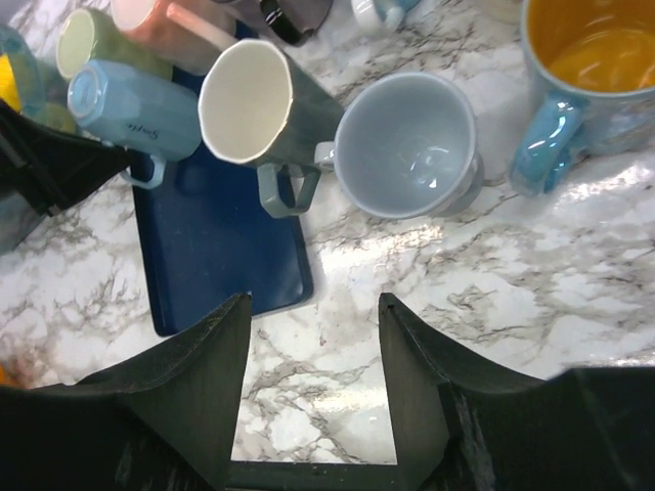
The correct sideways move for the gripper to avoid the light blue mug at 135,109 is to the right.
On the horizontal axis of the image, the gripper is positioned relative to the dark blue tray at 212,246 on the right.
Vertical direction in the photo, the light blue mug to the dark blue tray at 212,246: down.
